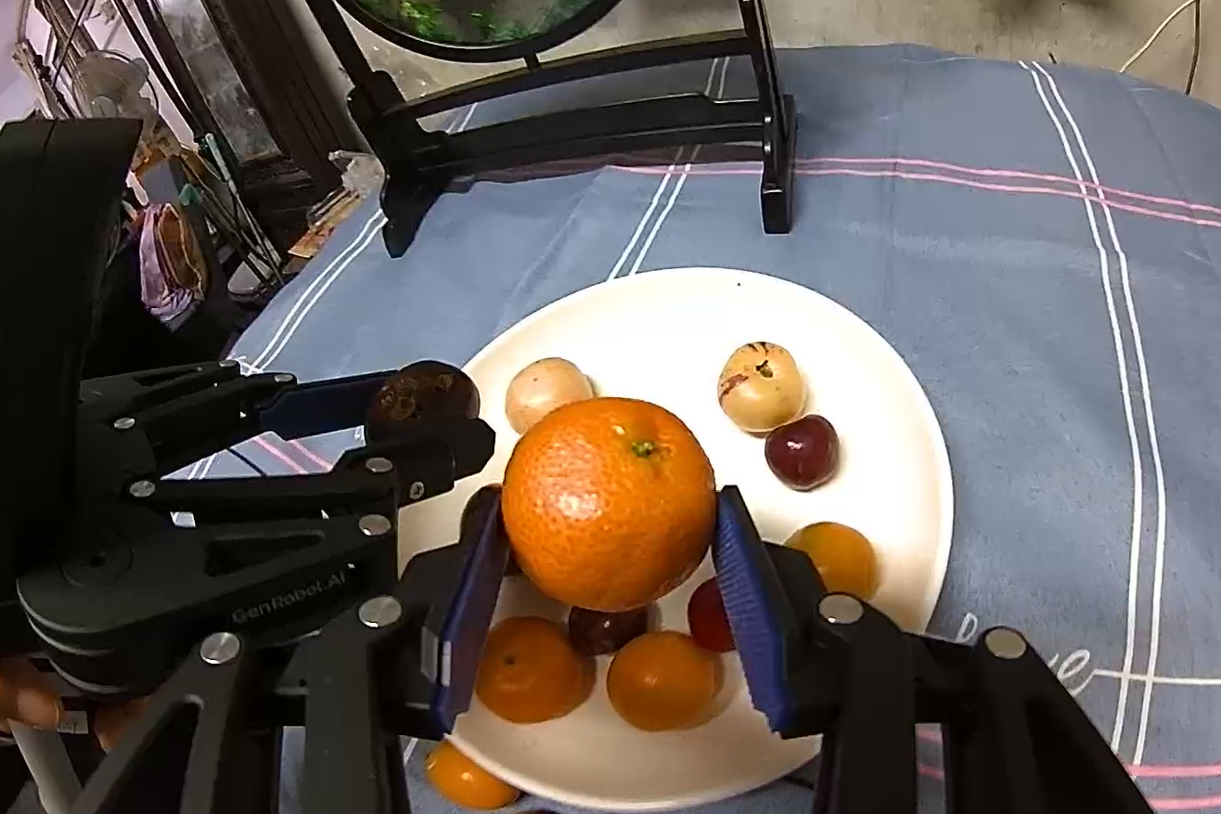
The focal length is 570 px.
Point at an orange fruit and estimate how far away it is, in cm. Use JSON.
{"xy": [608, 486], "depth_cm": 10.2}
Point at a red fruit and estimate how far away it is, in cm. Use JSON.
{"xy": [705, 608], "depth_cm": 19.1}
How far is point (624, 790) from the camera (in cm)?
15.6
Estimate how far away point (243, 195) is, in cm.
162.4
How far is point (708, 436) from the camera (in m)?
0.265
